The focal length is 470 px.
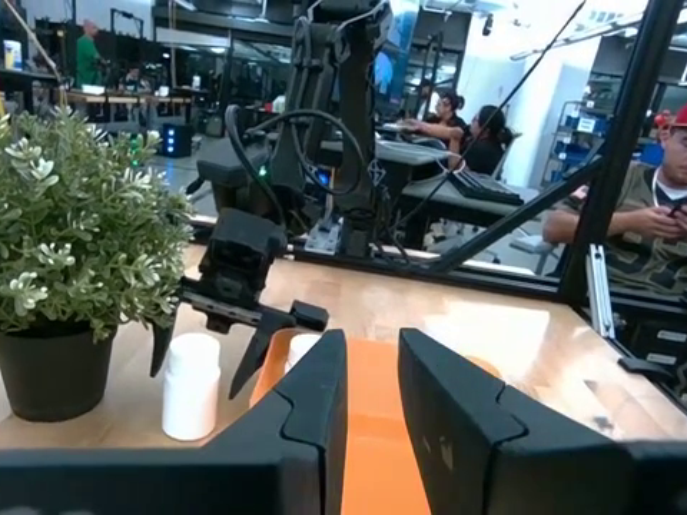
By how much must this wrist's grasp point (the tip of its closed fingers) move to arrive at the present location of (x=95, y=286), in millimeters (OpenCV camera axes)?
(-150, -3, 152)

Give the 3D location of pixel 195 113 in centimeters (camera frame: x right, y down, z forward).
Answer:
(-147.3, -142.8, 455.4)

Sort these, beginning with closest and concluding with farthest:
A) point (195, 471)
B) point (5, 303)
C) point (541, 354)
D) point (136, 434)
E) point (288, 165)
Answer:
point (195, 471) → point (5, 303) → point (136, 434) → point (288, 165) → point (541, 354)

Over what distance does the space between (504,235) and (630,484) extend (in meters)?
0.753

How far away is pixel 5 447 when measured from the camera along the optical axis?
0.966 ft

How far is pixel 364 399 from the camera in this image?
388mm

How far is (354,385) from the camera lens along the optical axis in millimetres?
385

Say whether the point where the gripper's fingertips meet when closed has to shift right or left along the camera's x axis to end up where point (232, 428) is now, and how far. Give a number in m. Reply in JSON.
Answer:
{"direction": "left", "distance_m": 0.021}

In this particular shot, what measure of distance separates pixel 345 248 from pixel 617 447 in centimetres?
72.9

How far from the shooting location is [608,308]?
691 mm

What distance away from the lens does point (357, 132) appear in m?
0.631

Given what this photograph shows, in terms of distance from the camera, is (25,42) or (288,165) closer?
(288,165)

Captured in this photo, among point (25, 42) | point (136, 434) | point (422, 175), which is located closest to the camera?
point (136, 434)

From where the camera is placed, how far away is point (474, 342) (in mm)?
570

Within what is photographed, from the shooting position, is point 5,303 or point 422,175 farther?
point 422,175

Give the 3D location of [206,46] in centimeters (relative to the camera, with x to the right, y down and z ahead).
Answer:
(-129.6, -199.9, 434.2)

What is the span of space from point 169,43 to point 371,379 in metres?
4.778

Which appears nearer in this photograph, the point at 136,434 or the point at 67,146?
the point at 67,146

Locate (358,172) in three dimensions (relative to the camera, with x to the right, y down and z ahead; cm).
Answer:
(2.1, -12.3, 67.7)

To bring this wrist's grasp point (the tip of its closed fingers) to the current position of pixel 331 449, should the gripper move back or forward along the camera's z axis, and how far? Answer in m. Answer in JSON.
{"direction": "back", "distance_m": 0.042}

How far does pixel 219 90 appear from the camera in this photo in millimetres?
4451

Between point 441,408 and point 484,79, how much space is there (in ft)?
14.705

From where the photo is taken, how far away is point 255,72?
4.401 metres

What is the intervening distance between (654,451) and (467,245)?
74.4 cm

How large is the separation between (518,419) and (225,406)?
0.346 m

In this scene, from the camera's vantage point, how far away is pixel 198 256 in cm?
70.0

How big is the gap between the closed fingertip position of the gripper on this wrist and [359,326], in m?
0.457
